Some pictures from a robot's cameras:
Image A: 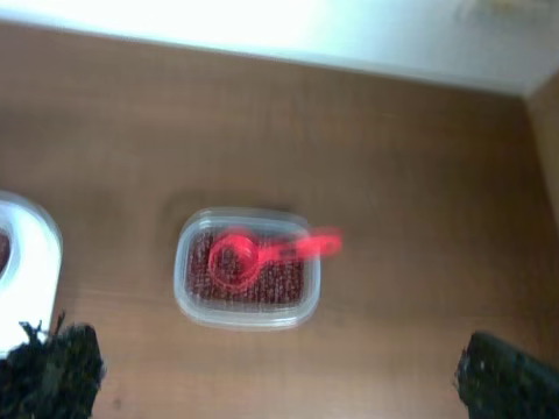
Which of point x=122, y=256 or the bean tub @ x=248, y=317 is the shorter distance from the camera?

the bean tub @ x=248, y=317

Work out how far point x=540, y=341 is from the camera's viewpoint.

527 mm

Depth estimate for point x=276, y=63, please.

618 mm

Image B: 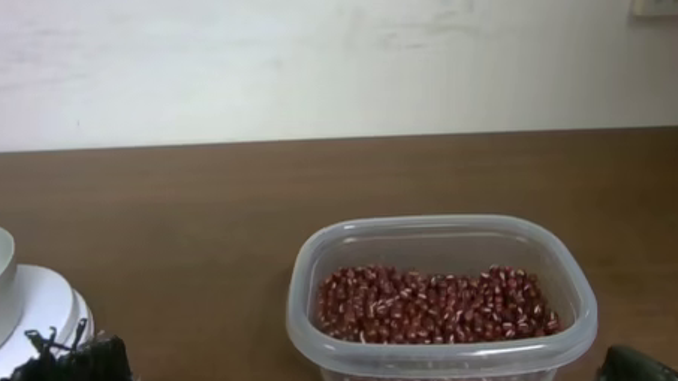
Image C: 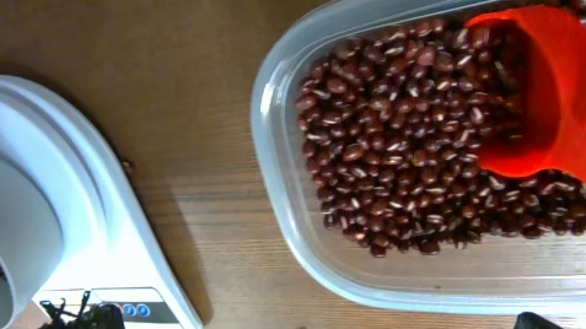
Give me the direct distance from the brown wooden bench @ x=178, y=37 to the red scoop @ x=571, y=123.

195 mm

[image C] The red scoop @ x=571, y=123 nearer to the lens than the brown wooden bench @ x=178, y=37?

yes

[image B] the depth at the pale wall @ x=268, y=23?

568 mm

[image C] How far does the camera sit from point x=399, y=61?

147 mm

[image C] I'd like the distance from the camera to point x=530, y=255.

150 mm

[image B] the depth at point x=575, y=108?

599 mm

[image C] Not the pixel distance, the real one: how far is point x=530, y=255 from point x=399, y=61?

92 mm

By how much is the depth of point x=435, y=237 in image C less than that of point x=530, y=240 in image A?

417 mm

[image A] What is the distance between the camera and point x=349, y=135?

593 mm

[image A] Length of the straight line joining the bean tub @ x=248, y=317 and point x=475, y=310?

335 mm

